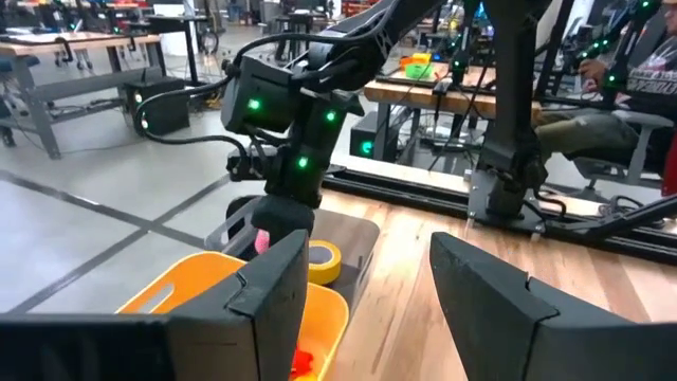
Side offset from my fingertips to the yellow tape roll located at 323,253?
Something like 3.4 centimetres left.
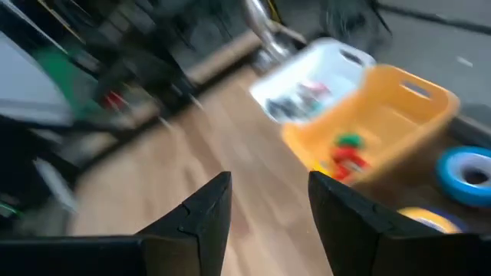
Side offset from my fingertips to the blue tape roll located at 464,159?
Something like 23.5 centimetres right.
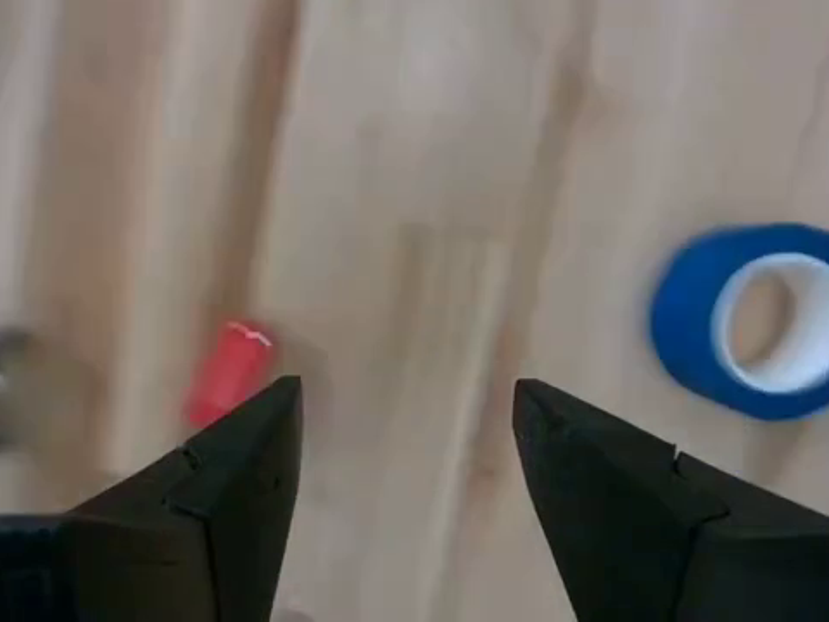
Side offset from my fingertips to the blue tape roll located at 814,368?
Something like 13.6 centimetres right.
